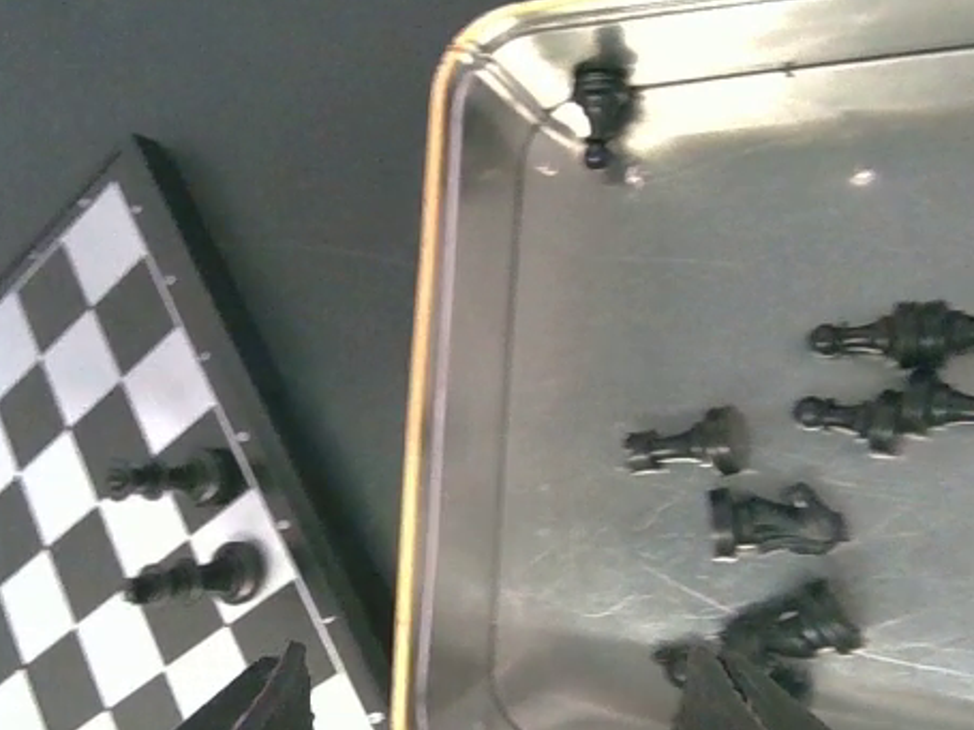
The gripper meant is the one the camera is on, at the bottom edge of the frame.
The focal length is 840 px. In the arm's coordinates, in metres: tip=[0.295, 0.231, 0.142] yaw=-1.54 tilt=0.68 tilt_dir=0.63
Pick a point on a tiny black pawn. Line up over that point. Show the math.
Tiny black pawn: pixel (797, 523)
Spot straight below the gripper: (709, 578)
Offset right in the image ≈ 0.022 m
Offset up in the image ≈ 0.014 m
Image right, in the arm's axes = (cos(yaw), sin(yaw)) = (cos(-1.54), sin(-1.54)) = (0.031, -1.000)
Image up, in the arm's axes = (-sin(yaw), cos(yaw)) = (1.000, 0.031)
Move = offset right × image right + offset up × image up = 0.022 × (0.031, -1.000) + 0.014 × (1.000, 0.031) = (0.015, -0.022) m
Goal = tip + move = (0.295, 0.231) + (0.015, -0.022) = (0.310, 0.209) m
Length of the move = √(0.015² + (-0.022)²) = 0.027 m
Already lined up (within 0.02 m)? 0.027 ≥ 0.02, so no
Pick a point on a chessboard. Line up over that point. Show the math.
Chessboard: pixel (37, 683)
Spot straight below the gripper: (709, 578)
Offset right in the image ≈ -0.238 m
Offset up in the image ≈ -0.047 m
Image right, in the arm's axes = (cos(yaw), sin(yaw)) = (cos(-1.54), sin(-1.54)) = (0.031, -1.000)
Image up, in the arm's axes = (-sin(yaw), cos(yaw)) = (1.000, 0.031)
Move = offset right × image right + offset up × image up = -0.238 × (0.031, -1.000) + (-0.047) × (1.000, 0.031) = (-0.054, 0.237) m
Goal = tip + move = (0.295, 0.231) + (-0.054, 0.237) = (0.241, 0.468) m
Length of the move = √((-0.054)² + 0.237²) = 0.243 m
Already lined up (within 0.02 m)? 0.243 ≥ 0.02, so no
